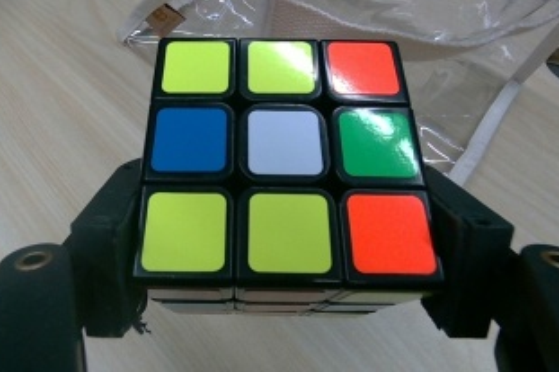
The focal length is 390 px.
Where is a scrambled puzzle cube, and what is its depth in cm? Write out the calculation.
Pixel: (284, 230)
Endpoints: (142, 177), (423, 177)
Span in pixels = 423 - 142 = 281 px
Real span ~ 5.2 cm
Distance from the camera = focal length * real span / span in pixels = 390 * 5.2 / 281 = 7.2 cm
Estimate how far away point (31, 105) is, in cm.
25.8
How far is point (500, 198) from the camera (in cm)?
24.7
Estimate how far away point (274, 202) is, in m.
0.07
